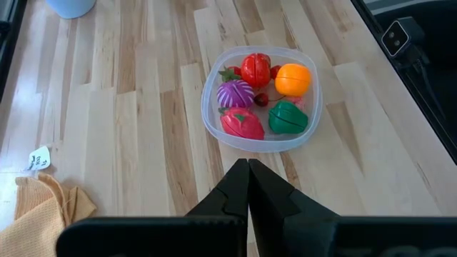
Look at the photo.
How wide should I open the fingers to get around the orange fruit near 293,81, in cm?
5.2 centimetres

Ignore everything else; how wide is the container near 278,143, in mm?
199 millimetres

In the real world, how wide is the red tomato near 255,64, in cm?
4.3 centimetres

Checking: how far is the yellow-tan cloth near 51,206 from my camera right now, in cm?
34.1 centimetres

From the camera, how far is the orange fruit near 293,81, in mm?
337 millimetres

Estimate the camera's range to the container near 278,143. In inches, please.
13.2 inches

